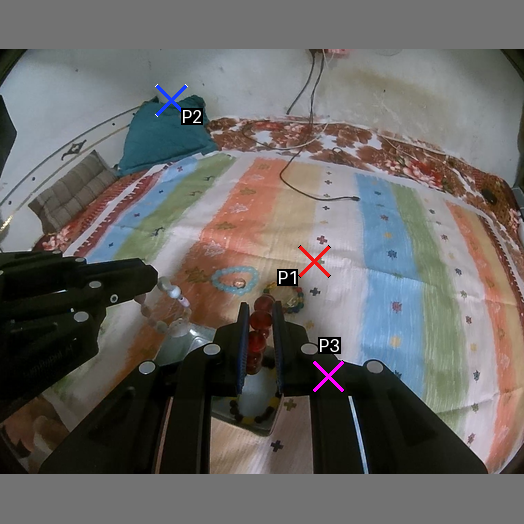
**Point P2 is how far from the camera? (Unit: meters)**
0.848

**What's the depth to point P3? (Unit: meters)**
0.062

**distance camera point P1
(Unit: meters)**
0.350

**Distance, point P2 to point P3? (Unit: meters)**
1.342

